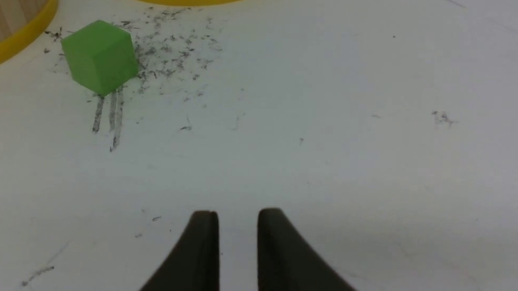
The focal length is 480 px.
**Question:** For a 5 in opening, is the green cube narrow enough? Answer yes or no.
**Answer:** yes

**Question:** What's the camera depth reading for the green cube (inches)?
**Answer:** about 12.5 in

